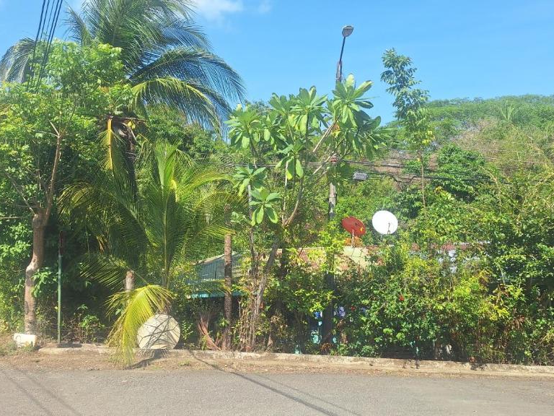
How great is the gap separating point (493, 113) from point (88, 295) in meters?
44.5

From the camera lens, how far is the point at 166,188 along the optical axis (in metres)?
8.65

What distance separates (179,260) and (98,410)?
10.9 feet

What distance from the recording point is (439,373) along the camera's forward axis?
8.33 metres

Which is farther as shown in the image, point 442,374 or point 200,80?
point 200,80

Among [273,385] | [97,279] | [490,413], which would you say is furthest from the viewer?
[97,279]

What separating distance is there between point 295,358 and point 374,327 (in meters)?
1.42

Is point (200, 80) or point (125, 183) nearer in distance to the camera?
point (125, 183)

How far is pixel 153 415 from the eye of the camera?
5.85 metres

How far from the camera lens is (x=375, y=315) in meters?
8.45

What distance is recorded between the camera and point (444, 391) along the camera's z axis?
7087mm

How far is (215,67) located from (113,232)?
472 cm

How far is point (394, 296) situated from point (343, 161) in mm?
2356

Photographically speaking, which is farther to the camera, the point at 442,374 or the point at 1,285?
the point at 1,285

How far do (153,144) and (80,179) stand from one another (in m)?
1.52

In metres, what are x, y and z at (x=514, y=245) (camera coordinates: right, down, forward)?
(3.96, 0.62, 8.55)

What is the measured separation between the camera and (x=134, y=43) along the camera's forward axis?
37.1ft

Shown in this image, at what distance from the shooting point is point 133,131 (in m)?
11.0

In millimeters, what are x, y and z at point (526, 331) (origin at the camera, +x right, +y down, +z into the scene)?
(4226, 2098, 8701)

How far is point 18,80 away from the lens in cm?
1242

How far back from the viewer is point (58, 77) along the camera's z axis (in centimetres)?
876

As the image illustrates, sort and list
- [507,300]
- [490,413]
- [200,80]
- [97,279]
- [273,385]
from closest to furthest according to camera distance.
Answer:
[490,413]
[273,385]
[507,300]
[97,279]
[200,80]

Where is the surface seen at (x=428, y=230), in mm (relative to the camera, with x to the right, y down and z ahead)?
(2544, 371, 8655)
